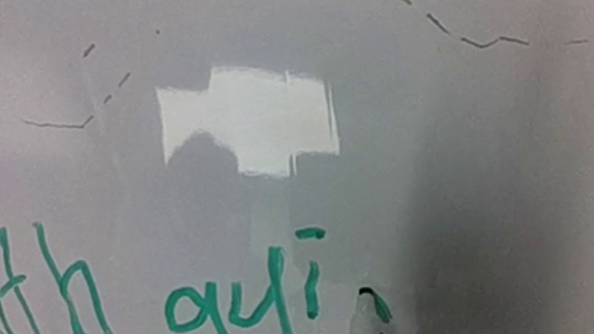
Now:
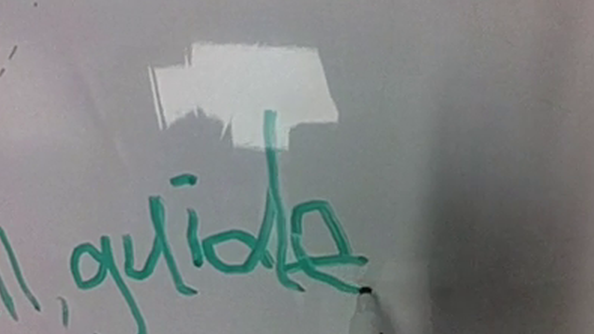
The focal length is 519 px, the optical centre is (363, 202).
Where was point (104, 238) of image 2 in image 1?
[209, 284]
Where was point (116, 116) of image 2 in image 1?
[242, 164]
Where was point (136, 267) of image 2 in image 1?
[241, 314]
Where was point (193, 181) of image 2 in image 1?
[319, 236]
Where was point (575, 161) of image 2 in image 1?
out of view
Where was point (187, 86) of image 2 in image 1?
[326, 142]
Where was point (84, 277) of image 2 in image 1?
[179, 321]
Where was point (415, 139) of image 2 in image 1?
[538, 211]
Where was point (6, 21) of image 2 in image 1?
[119, 48]
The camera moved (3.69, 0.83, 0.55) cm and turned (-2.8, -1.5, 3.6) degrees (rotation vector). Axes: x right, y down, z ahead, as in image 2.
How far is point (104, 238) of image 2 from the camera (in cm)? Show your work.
Match in image 1: (209, 284)
Lens distortion: too large to triangulate
Depth ~ 13.8 cm
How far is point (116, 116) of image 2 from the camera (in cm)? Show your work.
Match in image 1: (242, 164)
Lens distortion: too large to triangulate
Depth ~ 12.5 cm
